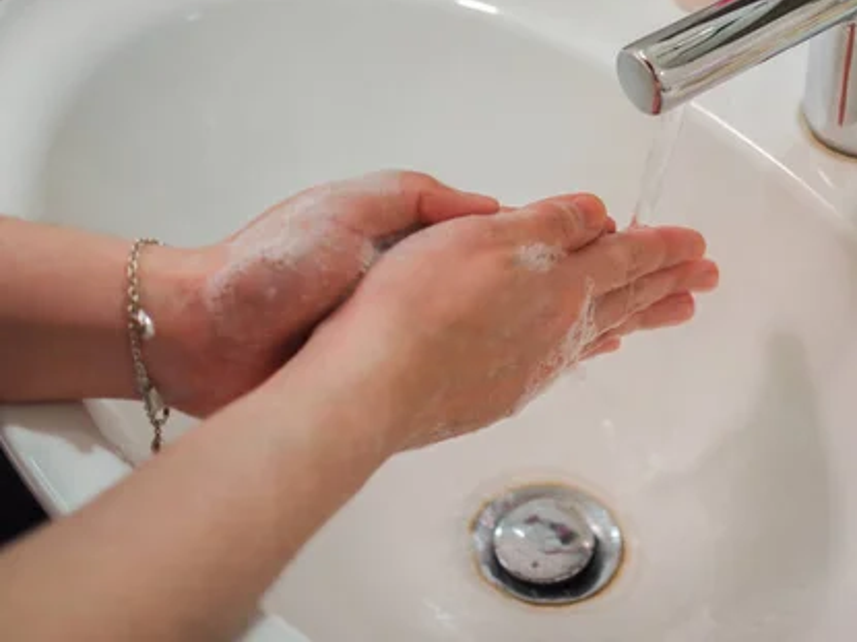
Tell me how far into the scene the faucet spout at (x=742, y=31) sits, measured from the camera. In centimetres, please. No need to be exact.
About 75 cm.
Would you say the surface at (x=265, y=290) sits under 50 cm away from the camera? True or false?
False.
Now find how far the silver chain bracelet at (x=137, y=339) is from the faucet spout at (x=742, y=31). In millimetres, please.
It comes to 241 mm.
